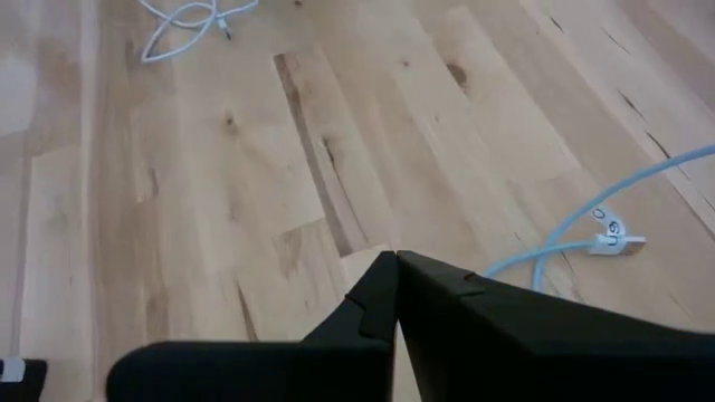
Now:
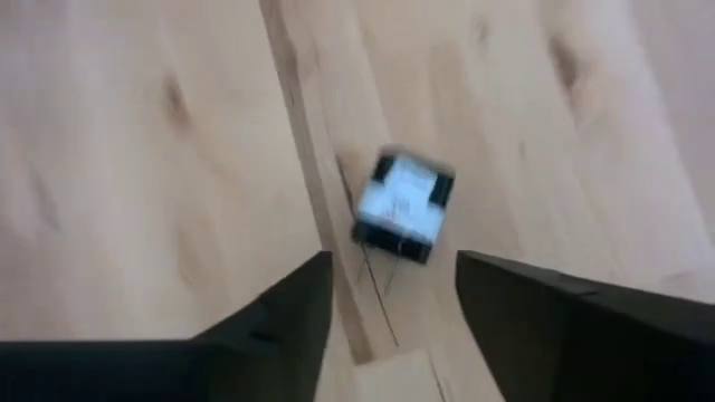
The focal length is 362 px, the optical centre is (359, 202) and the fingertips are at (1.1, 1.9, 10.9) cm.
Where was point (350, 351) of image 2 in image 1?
[336, 248]
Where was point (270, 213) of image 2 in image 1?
[285, 175]
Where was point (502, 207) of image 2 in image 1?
[429, 154]
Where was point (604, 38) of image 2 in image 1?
[480, 57]
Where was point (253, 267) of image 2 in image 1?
[274, 206]
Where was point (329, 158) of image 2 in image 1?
[318, 139]
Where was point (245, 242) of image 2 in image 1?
[269, 193]
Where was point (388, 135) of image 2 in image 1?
[353, 124]
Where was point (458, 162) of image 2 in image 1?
[397, 133]
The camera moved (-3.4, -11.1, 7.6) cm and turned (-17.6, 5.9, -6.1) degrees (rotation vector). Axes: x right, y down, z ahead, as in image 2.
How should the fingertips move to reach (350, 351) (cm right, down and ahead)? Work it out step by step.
Same point in image 1: (336, 248)
Lens distortion: small
With the camera's turn undone = (336, 248) rotated by (17.6, -5.9, 6.1) degrees = (299, 131)
Disparity in y = 131 - 351 = -220 px
Pixels from centre = 131 - 202 = -71 px
Depth = (focal length * move down - pixels from centre * move ahead) / disparity = (362 * (-11.1) - (-71) * 7.6) / (-220) = (-4018.2 - (-539.6)) / (-220) = -3478.6 / (-220) = 15.8 cm
Right of the camera = (x - centre x) * depth / focal length = (350 - 359) * 15.8 / 362 = -0.4 cm
Down from the camera = (y - centre y) * depth / focal length = (351 - 202) * 15.8 / 362 = 6.5 cm
Offset = (right, down, depth) - fingertips = (-0.4, 6.5, 15.8) - (1.1, 1.9, 10.9) = (-1.5, 4.6, 4.9) cm
Between the fingers? no
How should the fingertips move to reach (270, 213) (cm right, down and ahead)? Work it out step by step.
Same point in image 1: (285, 175)
Lens distortion: small
With the camera's turn undone = (285, 175) rotated by (17.6, -5.9, 6.1) degrees = (247, 43)
Disparity in y = 43 - 213 = -170 px
Pixels from centre = 43 - 202 = -159 px
Depth = (focal length * move down - pixels from centre * move ahead) / disparity = (362 * (-11.1) - (-159) * 7.6) / (-170) = (-4018.2 - (-1208.4)) / (-170) = -2809.8 / (-170) = 16.5 cm
Right of the camera = (x - centre x) * depth / focal length = (270 - 359) * 16.5 / 362 = -4.1 cm
Down from the camera = (y - centre y) * depth / focal length = (213 - 202) * 16.5 / 362 = 0.5 cm
Offset = (right, down, depth) - fingertips = (-4.1, 0.5, 16.5) - (1.1, 1.9, 10.9) = (-5.2, -1.4, 5.6) cm
Between the fingers? no
